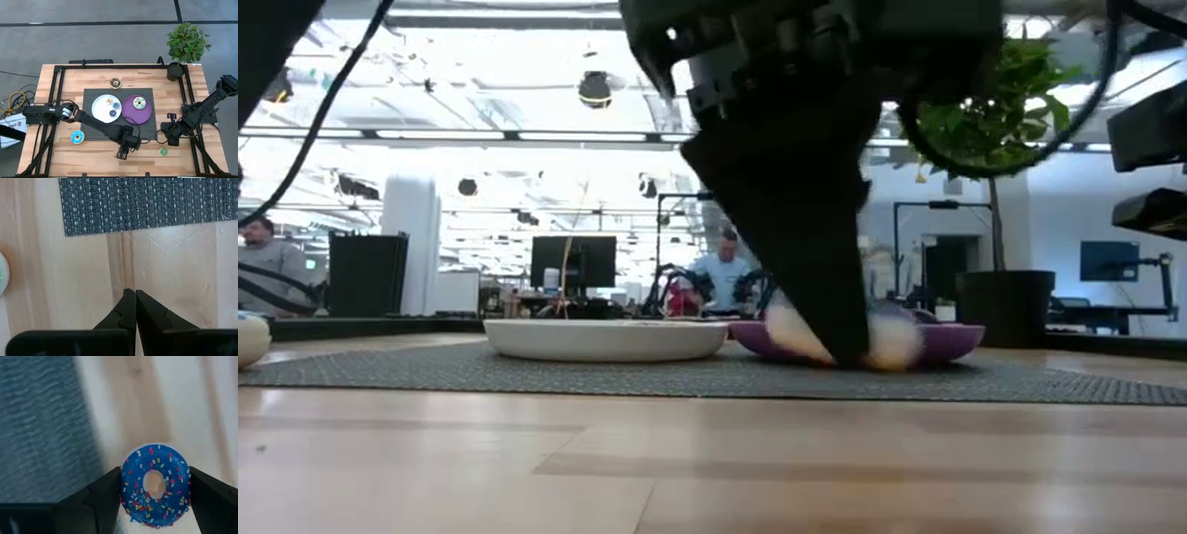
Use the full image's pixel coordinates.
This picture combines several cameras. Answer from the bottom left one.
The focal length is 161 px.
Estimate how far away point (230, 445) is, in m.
0.126
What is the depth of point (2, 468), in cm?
11.9
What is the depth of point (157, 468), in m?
0.089
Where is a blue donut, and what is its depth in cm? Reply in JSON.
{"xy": [155, 485], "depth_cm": 8.9}
